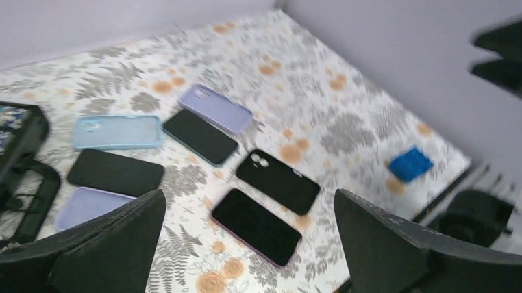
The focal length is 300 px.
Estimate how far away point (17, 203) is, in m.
0.416
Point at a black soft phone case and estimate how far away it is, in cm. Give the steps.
Location: (276, 179)
Opposite edges: (244, 159), (313, 202)
Span in the image = √((313 − 244)² + (202 − 159)²) = 81 px
True span ≈ 14.9 cm
Distance = focal length × true span / span in the image = 300 × 14.9 / 81 = 55.2 cm
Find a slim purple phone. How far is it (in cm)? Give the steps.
Location: (228, 114)
Opposite edges: (185, 93), (246, 125)
Span in the image = √((246 − 185)² + (125 − 93)²) = 69 px
True span ≈ 15.5 cm
Distance = focal length × true span / span in the image = 300 × 15.5 / 69 = 67.4 cm
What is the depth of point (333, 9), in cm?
83.4
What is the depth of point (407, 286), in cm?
7.8
